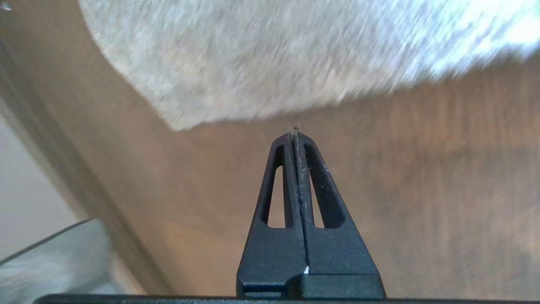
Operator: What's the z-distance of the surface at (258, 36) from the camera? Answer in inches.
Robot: 7.7
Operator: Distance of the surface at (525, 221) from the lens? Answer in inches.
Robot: 6.6
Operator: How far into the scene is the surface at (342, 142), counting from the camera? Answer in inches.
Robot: 8.4
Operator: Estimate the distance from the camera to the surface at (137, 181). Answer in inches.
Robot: 19.2
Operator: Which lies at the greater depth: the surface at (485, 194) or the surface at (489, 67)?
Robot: surface at (485, 194)
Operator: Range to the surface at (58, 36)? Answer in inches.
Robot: 15.3
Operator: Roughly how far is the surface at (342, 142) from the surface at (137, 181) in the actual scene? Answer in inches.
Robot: 16.1
